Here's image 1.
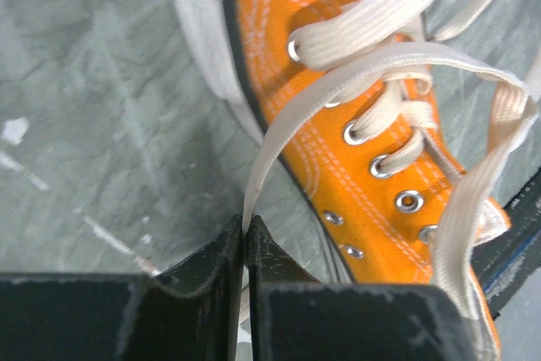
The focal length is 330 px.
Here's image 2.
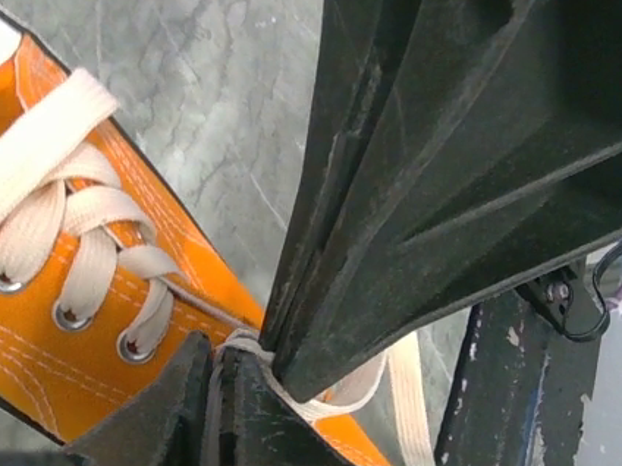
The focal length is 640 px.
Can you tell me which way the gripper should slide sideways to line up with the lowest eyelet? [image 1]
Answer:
right
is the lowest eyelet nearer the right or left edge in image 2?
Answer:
left
